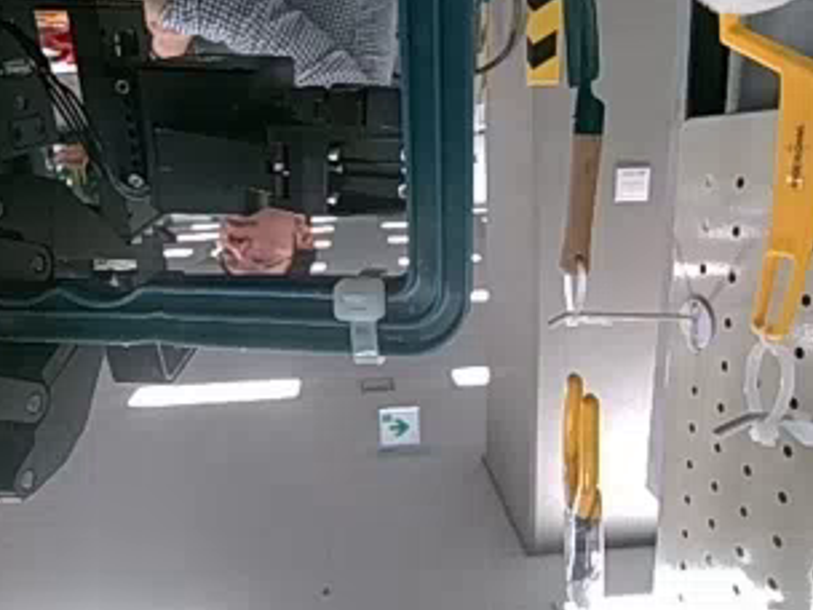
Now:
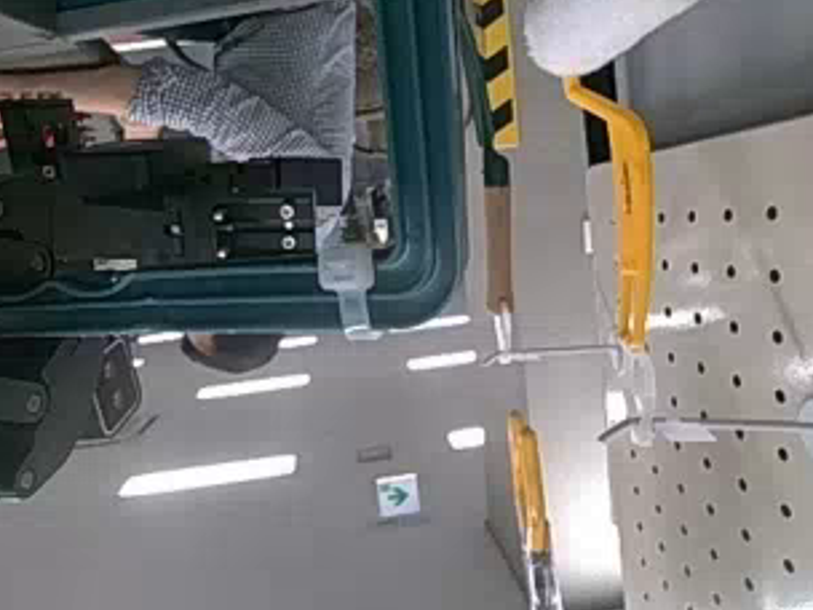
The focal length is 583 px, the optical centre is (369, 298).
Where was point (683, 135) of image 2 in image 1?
hidden
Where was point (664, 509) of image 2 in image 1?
[723, 489]
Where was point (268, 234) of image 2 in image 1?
[379, 179]
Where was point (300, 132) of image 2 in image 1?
[342, 53]
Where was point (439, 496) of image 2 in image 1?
[440, 429]
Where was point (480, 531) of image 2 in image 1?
[476, 465]
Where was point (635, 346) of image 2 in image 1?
[773, 337]
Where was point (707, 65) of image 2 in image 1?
out of view
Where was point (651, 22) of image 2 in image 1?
out of view
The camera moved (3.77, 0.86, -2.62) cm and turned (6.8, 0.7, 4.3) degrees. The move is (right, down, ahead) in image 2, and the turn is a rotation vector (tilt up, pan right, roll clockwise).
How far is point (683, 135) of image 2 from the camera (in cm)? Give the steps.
Match in image 1: hidden, so can't triangulate
Depth by eye ≈ 36.7 cm
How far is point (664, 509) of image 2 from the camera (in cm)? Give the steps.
Match in image 1: (723, 489)
Lens distortion: small
With the camera's turn undone = (723, 489) rotated by (-6.8, -0.7, -4.3) degrees = (745, 539)
Parallax in x = 745 - 664 = 81 px
Pixels from centre = 745 - 369 = 376 px
Depth = (focal length * move right - pixels from centre * move ahead) / parallax = (583 * 3.77 - 376 * (-2.62)) / 81 = (2197.91 - (-985.12)) / 81 = 3183.03 / 81 = 39.3 cm
